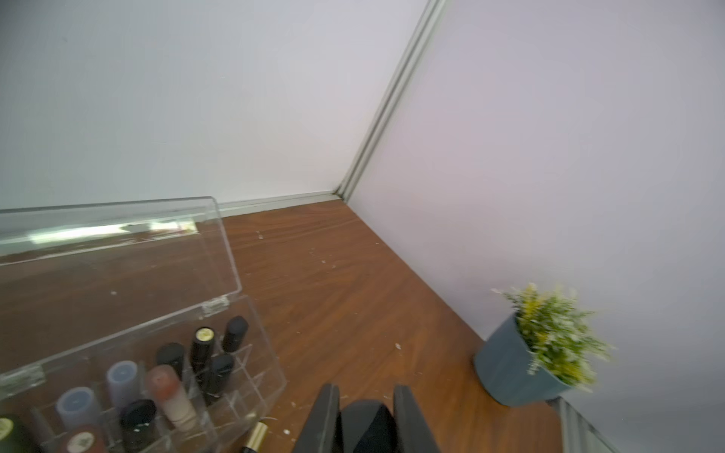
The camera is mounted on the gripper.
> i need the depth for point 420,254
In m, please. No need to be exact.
0.65 m.
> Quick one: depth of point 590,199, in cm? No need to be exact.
45 cm.
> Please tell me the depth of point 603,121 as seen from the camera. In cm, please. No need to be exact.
42 cm.
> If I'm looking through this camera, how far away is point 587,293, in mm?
482 mm.
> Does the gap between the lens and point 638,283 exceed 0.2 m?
Yes.
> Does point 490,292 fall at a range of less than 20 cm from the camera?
No.
